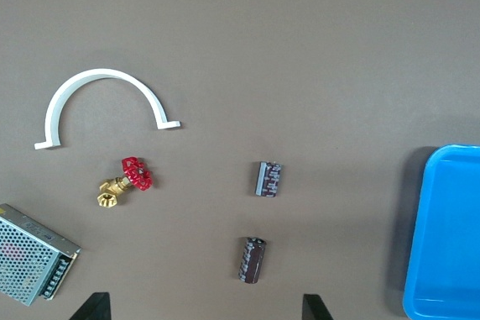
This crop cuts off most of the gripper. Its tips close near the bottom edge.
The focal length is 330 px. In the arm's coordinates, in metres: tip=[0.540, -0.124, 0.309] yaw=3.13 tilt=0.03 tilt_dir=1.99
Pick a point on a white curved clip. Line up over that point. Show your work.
White curved clip: at (106, 74)
Where the gripper would land: (217, 206)
Offset right in the image ≈ -0.143 m
Offset up in the image ≈ 0.186 m
Image right, in the arm's axes = (cos(yaw), sin(yaw)) = (cos(3.13), sin(3.13)) = (-1.000, 0.012)
Image up, in the arm's axes = (-sin(yaw), cos(yaw)) = (-0.012, -1.000)
Move = offset right × image right + offset up × image up = -0.143 × (-1.000, 0.012) + 0.186 × (-0.012, -1.000) = (0.141, -0.188) m
Target = tip + move = (0.540, -0.124) + (0.141, -0.188) = (0.681, -0.312) m
Length of the move = √(0.141² + (-0.188)²) = 0.235 m
Already lined up (within 0.02 m)? 0.235 ≥ 0.02, so no
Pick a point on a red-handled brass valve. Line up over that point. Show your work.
Red-handled brass valve: at (125, 182)
Where the gripper would land: (217, 206)
Offset right in the image ≈ -0.124 m
Offset up in the image ≈ 0.041 m
Image right, in the arm's axes = (cos(yaw), sin(yaw)) = (cos(3.13), sin(3.13)) = (-1.000, 0.012)
Image up, in the arm's axes = (-sin(yaw), cos(yaw)) = (-0.012, -1.000)
Move = offset right × image right + offset up × image up = -0.124 × (-1.000, 0.012) + 0.041 × (-0.012, -1.000) = (0.124, -0.042) m
Target = tip + move = (0.540, -0.124) + (0.124, -0.042) = (0.664, -0.166) m
Length of the move = √(0.124² + (-0.042)²) = 0.131 m
Already lined up (within 0.02 m)? 0.131 ≥ 0.02, so no
